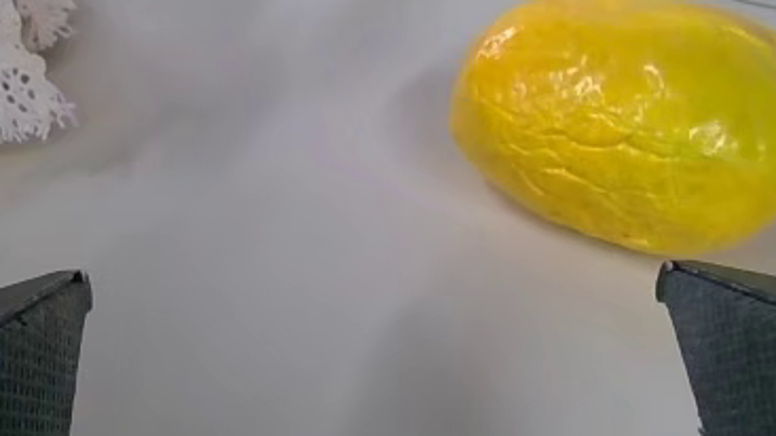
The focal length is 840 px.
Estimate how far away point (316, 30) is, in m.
0.258
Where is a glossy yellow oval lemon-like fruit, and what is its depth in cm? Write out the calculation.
Pixel: (654, 123)
Edge pixels: (624, 244), (681, 1)
Size in pixels = sqrt((681 - 624)^2 + (244 - 1)^2) = 250 px
Physical size ≈ 5.1 cm
Distance = focal length * physical size / size in pixels = 840 * 5.1 / 250 = 17.1 cm
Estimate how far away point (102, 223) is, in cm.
19.6
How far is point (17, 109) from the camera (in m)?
0.200
